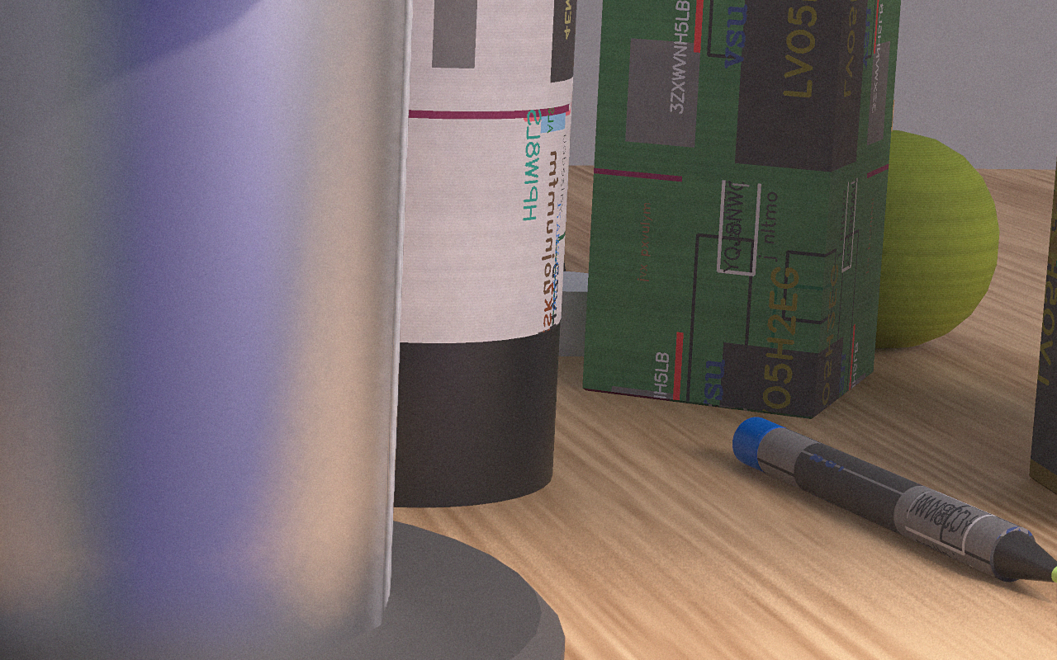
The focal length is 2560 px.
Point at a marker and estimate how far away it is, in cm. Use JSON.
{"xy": [894, 502], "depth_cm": 59.9}
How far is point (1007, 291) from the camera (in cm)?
94.9
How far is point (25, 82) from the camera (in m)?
0.361
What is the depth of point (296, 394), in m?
0.377
